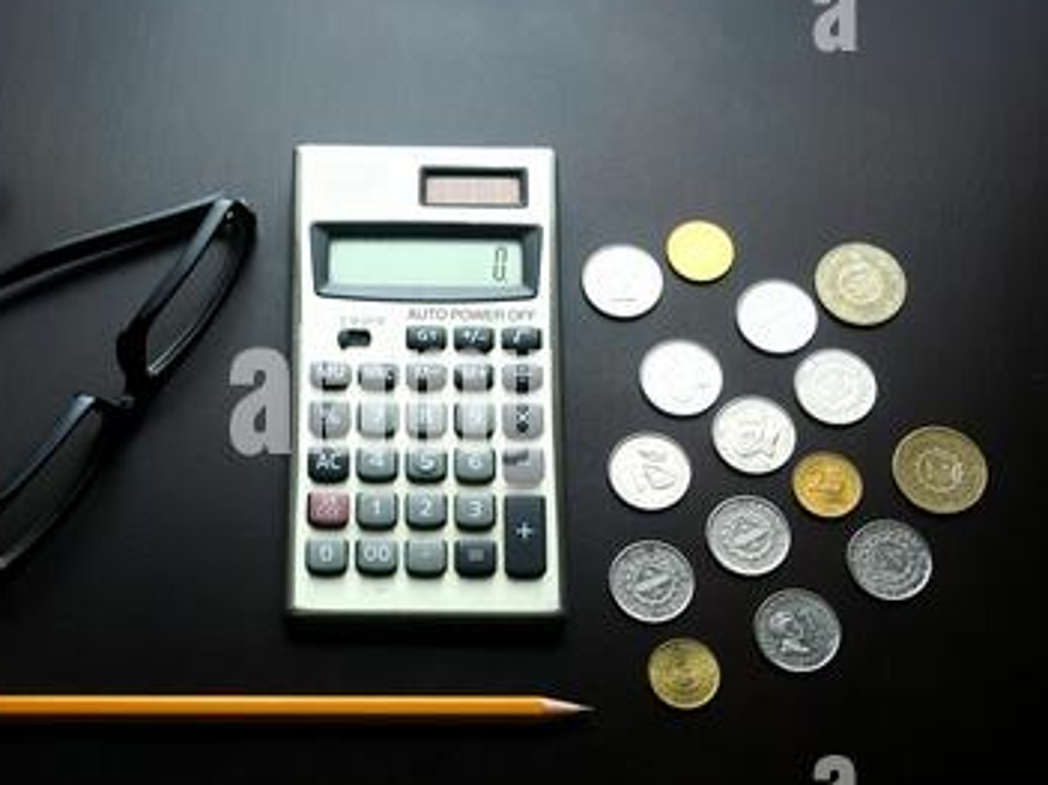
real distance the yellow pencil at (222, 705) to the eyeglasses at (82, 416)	86 mm.
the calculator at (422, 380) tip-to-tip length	130 mm.
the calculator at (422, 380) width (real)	72 mm.
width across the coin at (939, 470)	27 mm.
